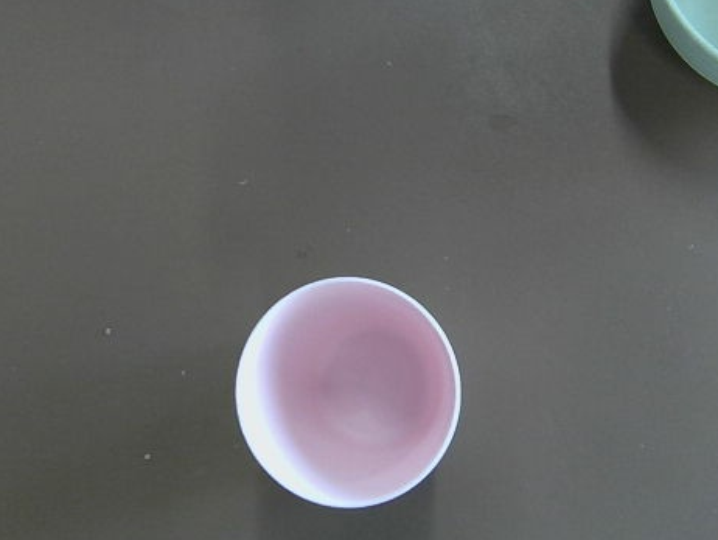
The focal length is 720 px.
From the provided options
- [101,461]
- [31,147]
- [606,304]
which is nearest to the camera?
[606,304]

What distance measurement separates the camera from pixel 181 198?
1.155 feet

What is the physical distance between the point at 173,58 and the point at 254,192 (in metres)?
0.08

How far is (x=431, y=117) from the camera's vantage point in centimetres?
34.1

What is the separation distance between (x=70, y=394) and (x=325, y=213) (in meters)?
0.15

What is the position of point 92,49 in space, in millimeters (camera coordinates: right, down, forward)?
(-136, -113, 370)

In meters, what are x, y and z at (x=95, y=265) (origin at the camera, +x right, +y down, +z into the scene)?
(-0.126, -0.002, 0.353)

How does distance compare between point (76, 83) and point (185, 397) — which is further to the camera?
point (76, 83)

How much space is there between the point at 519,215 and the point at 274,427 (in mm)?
146

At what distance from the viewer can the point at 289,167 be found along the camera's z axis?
1.139 feet

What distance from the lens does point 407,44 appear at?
1.142 feet

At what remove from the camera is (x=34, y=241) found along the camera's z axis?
1.177 feet

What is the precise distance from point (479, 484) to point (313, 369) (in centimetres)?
8.9

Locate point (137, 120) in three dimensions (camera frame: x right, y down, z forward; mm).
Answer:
(-110, -74, 361)

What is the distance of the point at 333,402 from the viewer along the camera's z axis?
328mm

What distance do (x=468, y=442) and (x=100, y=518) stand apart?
170 mm

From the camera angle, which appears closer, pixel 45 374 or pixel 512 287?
pixel 512 287

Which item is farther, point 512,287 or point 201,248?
point 201,248

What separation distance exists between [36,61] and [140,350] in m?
0.16

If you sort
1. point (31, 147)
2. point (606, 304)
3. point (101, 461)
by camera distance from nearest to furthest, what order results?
point (606, 304), point (101, 461), point (31, 147)

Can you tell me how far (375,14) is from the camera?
352mm

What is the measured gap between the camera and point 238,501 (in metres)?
0.33

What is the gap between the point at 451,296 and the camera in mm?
329
